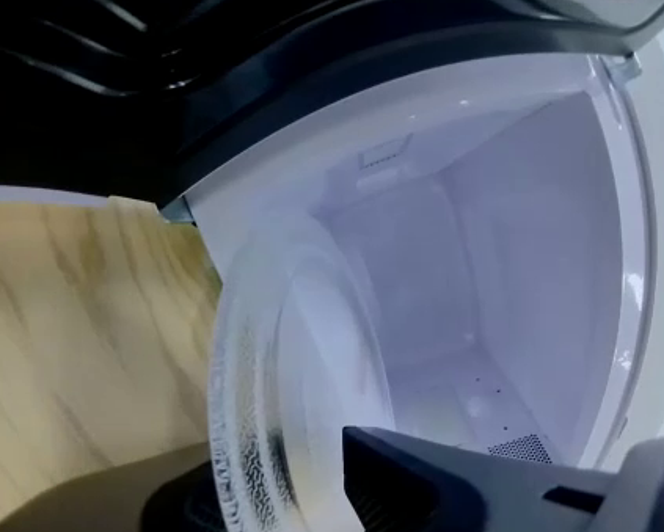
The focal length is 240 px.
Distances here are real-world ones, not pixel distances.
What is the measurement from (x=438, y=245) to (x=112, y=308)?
0.38 metres

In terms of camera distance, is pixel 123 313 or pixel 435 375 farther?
pixel 435 375

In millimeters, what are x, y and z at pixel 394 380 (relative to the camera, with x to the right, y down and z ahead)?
(104, 179, 345)

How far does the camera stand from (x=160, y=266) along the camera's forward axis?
0.325 feet

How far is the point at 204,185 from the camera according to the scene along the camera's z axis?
0.11 m

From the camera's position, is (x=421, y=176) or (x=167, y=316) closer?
(x=167, y=316)

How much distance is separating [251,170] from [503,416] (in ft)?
1.09

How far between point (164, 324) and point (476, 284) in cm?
38.4

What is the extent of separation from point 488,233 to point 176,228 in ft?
1.10

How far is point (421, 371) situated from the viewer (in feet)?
1.13

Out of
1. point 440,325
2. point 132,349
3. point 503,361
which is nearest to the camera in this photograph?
point 132,349

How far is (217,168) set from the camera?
0.323 feet

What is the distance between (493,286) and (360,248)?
0.20m

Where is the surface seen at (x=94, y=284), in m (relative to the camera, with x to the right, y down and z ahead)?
(-0.092, 0.003, 0.068)

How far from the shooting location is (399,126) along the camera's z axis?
0.11 meters

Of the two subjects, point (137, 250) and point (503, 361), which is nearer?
point (137, 250)

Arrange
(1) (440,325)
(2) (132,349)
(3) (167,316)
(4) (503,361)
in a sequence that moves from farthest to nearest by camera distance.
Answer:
(1) (440,325) > (4) (503,361) > (3) (167,316) > (2) (132,349)

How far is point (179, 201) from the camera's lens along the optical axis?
10.7cm

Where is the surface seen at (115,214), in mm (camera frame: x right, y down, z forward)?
(-97, -29, 85)

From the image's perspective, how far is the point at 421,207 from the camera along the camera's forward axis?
34.9 centimetres

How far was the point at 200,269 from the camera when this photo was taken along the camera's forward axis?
0.12m

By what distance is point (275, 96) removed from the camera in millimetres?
79

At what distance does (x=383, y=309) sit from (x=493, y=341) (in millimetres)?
174
